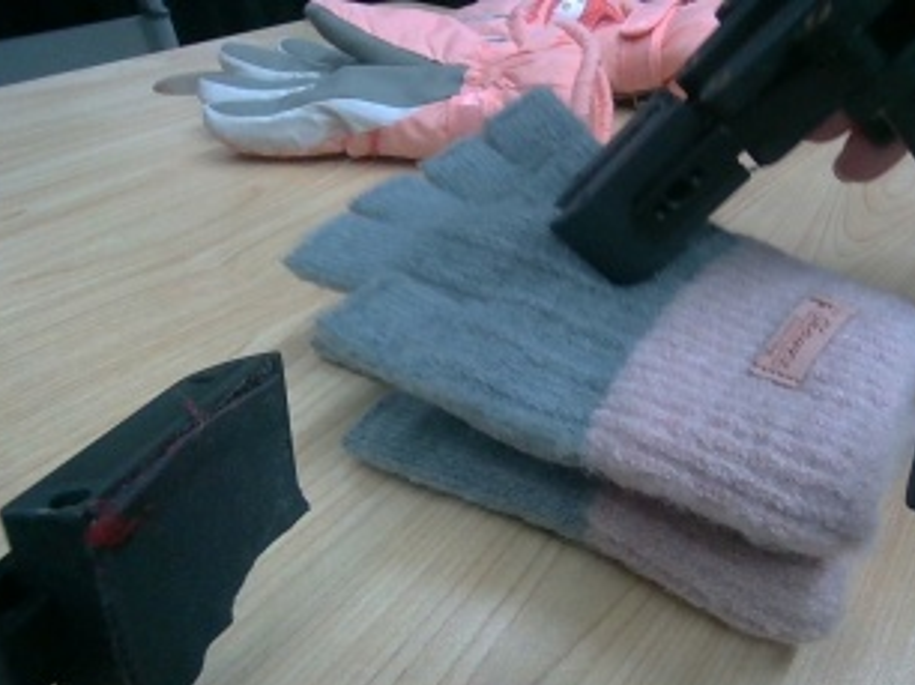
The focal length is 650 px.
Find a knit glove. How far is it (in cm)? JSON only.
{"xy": [772, 593], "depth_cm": 12.5}
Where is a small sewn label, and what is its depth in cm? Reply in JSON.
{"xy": [817, 321], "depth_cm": 13.4}
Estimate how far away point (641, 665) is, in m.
0.128
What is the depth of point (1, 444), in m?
0.170
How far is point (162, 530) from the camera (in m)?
0.062
